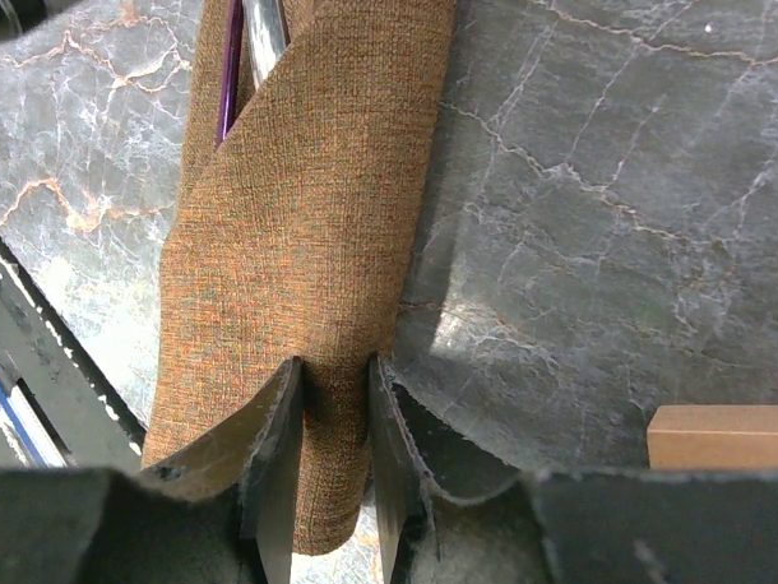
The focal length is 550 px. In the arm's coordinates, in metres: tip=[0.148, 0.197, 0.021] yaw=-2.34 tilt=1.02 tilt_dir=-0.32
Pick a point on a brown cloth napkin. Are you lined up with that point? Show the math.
Brown cloth napkin: at (290, 241)
Spot straight below the gripper: (335, 369)
Error right in the picture ≈ -0.006 m
Error up in the picture ≈ 0.033 m
Picture right, in the arm's axes = (cos(yaw), sin(yaw)) = (cos(-2.34), sin(-2.34)) = (-0.696, -0.718)
Picture up, in the arm's axes = (-sin(yaw), cos(yaw)) = (0.718, -0.696)
Move = error right · picture right + error up · picture up = -0.006 · (-0.696, -0.718) + 0.033 · (0.718, -0.696) = (0.028, -0.019) m
Target = tip + move = (0.148, 0.197) + (0.028, -0.019) = (0.176, 0.178) m
Length of the move = √(0.028² + (-0.019)²) = 0.034 m
Lined up (within 0.02 m)? 0.034 ≥ 0.02, so no
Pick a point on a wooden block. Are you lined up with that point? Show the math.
Wooden block: at (703, 436)
Spot straight below the gripper: (335, 369)
Error right in the picture ≈ 0.085 m
Error up in the picture ≈ -0.004 m
Picture right, in the arm's axes = (cos(yaw), sin(yaw)) = (cos(-2.34), sin(-2.34)) = (-0.696, -0.718)
Picture up, in the arm's axes = (-sin(yaw), cos(yaw)) = (0.718, -0.696)
Move = error right · picture right + error up · picture up = 0.085 · (-0.696, -0.718) + (-0.004) · (0.718, -0.696) = (-0.062, -0.058) m
Target = tip + move = (0.148, 0.197) + (-0.062, -0.058) = (0.086, 0.139) m
Length of the move = √((-0.062)² + (-0.058)²) = 0.085 m
Lined up (within 0.02 m)? 0.085 ≥ 0.02, so no
